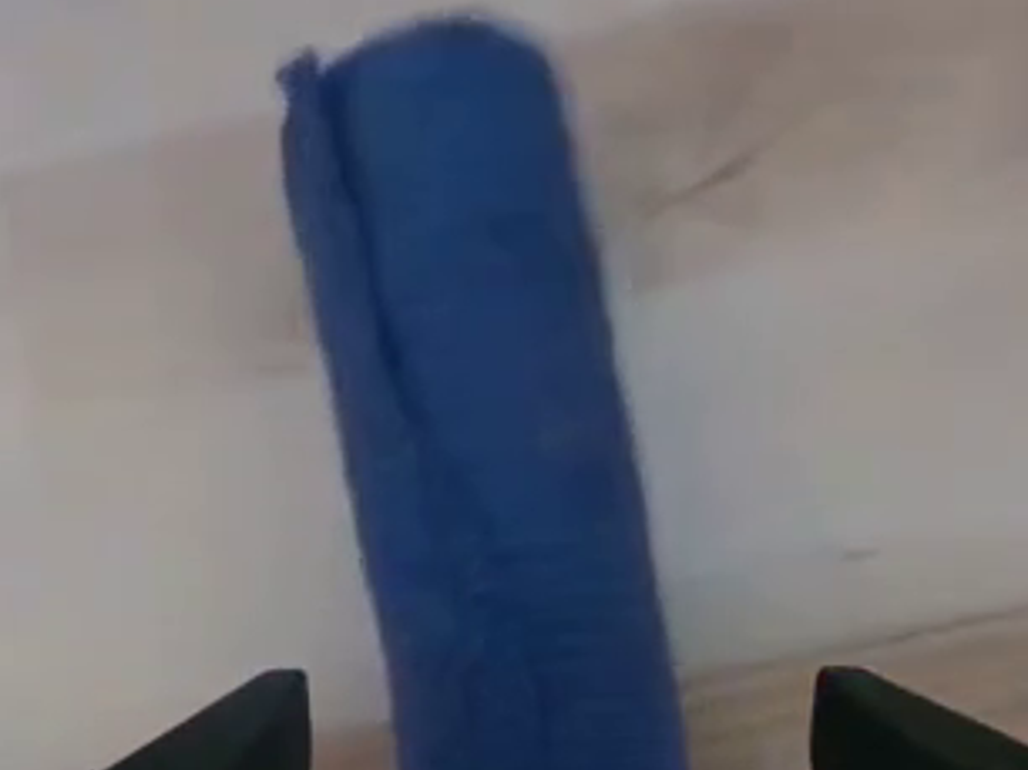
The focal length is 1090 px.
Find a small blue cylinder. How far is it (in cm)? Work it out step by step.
Location: (488, 432)
Endpoints: (345, 469), (625, 414)
Span in the image = √((625 - 345)² + (469 - 414)²) = 285 px
Physical span ≈ 3.8 cm
Distance = focal length × physical span / span in the image = 1090 × 3.8 / 285 = 14.5 cm
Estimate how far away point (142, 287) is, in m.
0.18
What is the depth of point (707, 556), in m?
0.17
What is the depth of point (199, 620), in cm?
17.2
